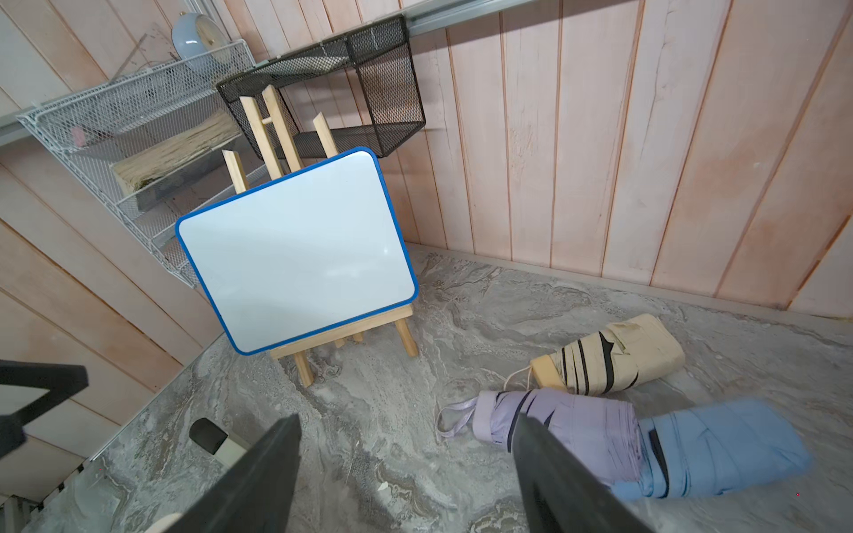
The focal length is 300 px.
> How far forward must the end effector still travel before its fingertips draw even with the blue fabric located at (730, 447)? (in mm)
approximately 107 millimetres
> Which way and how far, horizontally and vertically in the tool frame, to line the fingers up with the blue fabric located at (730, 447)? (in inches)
right: 11.1 inches, down: 6.5 inches
